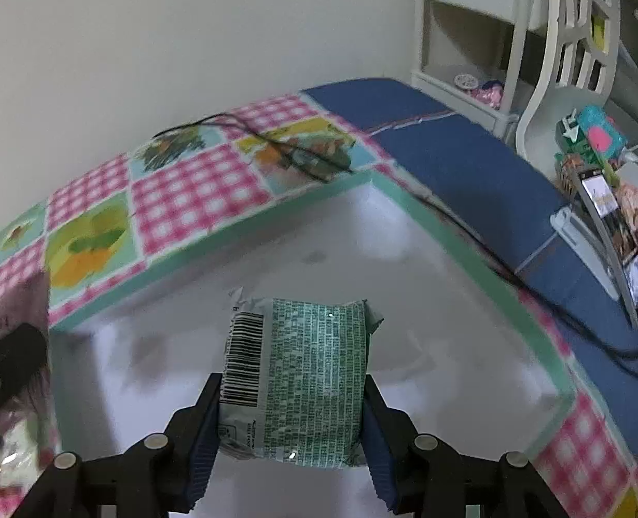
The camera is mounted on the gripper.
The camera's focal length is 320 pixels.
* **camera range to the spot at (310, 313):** 4.3 inches.
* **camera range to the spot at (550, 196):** 11.6 inches.
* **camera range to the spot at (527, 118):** 12.5 inches.
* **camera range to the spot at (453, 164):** 12.4 inches.
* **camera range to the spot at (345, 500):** 5.2 inches.
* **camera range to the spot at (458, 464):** 2.4 inches.
